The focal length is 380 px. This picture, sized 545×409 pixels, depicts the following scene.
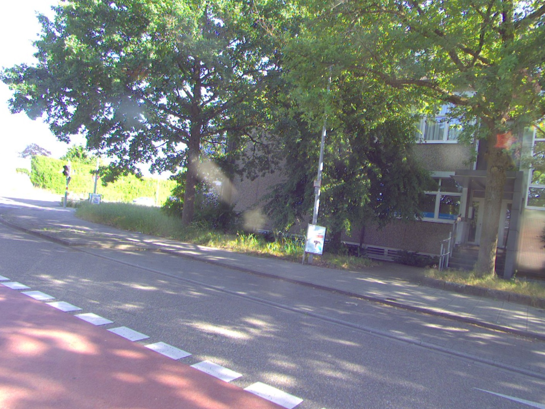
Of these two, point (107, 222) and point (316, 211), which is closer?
point (316, 211)

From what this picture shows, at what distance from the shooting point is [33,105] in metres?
14.6

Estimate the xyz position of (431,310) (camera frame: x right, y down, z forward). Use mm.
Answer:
(3209, 2048, 7430)

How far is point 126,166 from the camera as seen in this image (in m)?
19.8

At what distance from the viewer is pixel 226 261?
11181mm

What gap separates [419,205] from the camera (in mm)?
15855

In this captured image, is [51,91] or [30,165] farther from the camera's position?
[30,165]

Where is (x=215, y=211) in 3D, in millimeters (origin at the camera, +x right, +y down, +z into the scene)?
(-2606, 320, 17852)

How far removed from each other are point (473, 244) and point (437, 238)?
5.47 ft

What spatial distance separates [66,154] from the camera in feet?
251

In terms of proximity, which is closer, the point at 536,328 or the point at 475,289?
the point at 536,328

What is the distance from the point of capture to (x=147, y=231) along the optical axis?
16159mm

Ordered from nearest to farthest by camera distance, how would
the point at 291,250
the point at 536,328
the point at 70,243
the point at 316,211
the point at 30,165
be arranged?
the point at 536,328 → the point at 70,243 → the point at 291,250 → the point at 316,211 → the point at 30,165

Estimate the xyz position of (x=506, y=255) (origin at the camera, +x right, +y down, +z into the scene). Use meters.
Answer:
(9.44, 1.95, 14.73)

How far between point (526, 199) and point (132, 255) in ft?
52.8

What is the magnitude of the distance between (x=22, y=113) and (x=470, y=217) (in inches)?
744

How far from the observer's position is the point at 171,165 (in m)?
21.4

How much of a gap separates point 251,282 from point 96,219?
12.8 m

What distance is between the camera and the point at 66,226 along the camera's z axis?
1602 cm

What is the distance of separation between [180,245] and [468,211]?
13075mm

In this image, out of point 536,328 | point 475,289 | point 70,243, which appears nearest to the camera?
point 536,328

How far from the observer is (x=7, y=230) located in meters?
13.7

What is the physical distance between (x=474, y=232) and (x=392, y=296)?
462 inches
